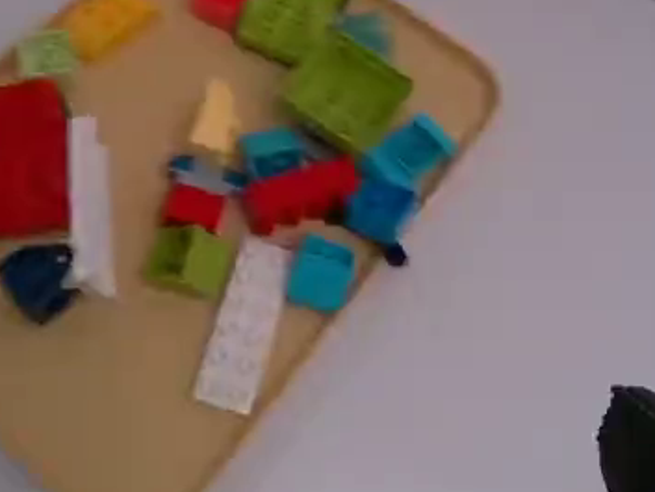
1. Would the yellow block at [117, 12] have to move rightward in the picture to reach its centre?
Yes
2. In the camera image, the yellow block at [117, 12] is absent from which side of the blue block at [323, 264]: left or right?
Right
3. If the picture were reflected across its vertical centre line, is the blue block at [323, 264] then to the right or left of the red block at [188, 207]?
Left
4. Which of the blue block at [323, 264] or the yellow block at [117, 12] leaves more empty space between itself and the bottom of the image?
The yellow block
